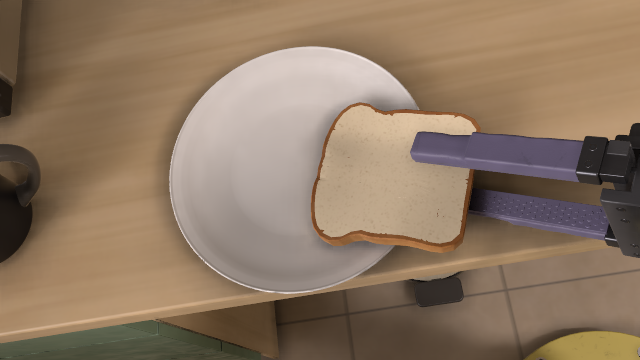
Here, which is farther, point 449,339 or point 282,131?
point 449,339

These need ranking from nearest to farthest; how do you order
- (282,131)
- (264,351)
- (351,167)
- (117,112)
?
(351,167) < (282,131) < (117,112) < (264,351)

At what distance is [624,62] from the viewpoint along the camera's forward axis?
457 mm

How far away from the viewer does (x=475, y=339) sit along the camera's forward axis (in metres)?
1.221

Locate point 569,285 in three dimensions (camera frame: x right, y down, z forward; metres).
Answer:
(0.502, 0.212, 1.224)

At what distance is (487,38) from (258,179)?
214mm

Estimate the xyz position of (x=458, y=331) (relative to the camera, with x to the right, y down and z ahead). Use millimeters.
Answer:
(281, 307, 1232)

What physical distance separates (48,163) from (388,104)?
0.961ft

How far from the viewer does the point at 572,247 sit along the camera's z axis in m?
0.423

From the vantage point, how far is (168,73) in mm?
530

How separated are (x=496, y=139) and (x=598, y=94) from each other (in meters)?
0.165

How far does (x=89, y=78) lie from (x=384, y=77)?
267 mm

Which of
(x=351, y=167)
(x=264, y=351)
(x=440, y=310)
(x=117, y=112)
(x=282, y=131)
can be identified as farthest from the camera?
(x=440, y=310)

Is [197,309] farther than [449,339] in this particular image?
No

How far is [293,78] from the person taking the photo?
0.493 meters

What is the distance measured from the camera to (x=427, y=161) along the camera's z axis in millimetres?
365

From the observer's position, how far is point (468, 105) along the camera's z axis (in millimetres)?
468

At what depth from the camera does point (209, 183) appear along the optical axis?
1.557ft

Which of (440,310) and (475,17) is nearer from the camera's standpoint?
(475,17)

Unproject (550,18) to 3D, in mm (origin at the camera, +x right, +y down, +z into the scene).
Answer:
(182, -128, 481)

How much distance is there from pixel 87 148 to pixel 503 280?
37.82 inches

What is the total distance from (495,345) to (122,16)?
96.6 cm

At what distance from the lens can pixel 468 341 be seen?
122.2 centimetres
